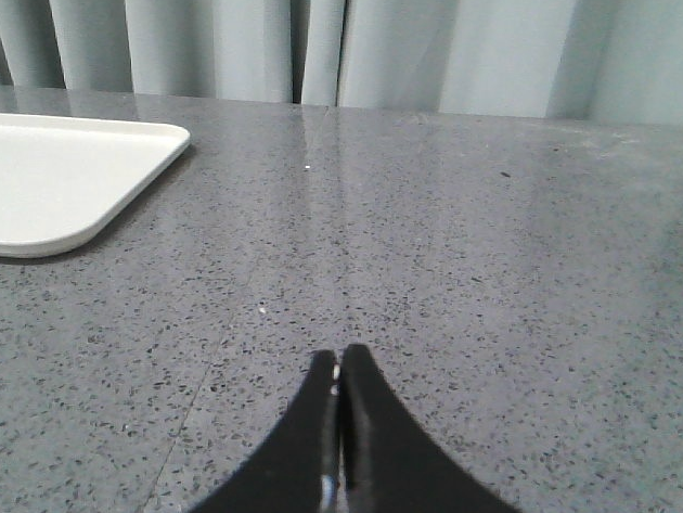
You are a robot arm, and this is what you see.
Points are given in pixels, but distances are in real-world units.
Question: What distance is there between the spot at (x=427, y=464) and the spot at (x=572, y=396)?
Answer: 173 millimeters

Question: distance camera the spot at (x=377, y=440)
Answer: 78 millimeters

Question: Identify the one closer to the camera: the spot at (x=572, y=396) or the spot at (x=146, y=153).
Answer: The spot at (x=572, y=396)

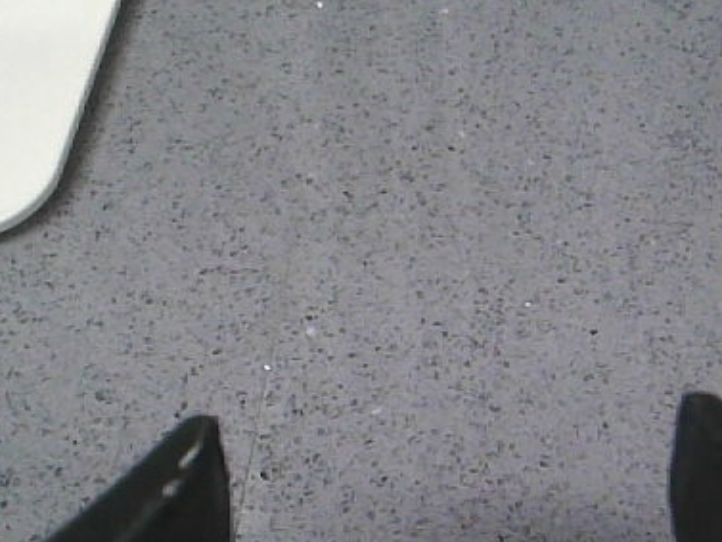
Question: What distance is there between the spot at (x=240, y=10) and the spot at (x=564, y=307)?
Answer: 207 millimeters

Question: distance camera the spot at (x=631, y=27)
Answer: 431 millimeters

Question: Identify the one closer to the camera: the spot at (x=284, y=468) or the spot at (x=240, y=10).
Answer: The spot at (x=284, y=468)

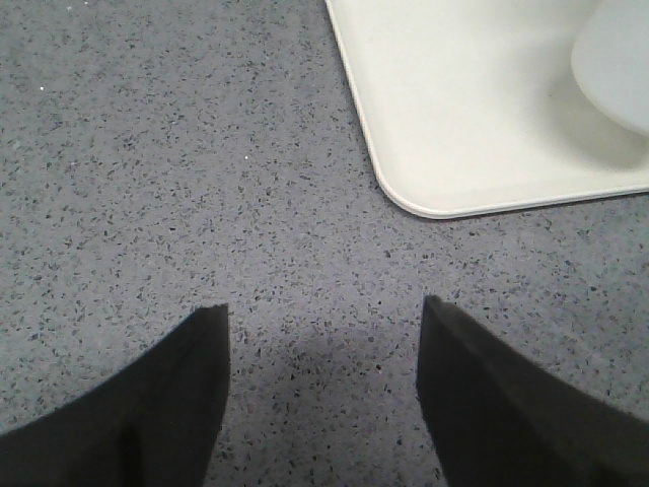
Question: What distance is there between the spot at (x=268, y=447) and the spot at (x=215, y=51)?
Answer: 244 millimeters

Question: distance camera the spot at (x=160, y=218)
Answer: 266 millimeters

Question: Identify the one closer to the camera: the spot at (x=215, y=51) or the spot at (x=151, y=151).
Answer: The spot at (x=151, y=151)

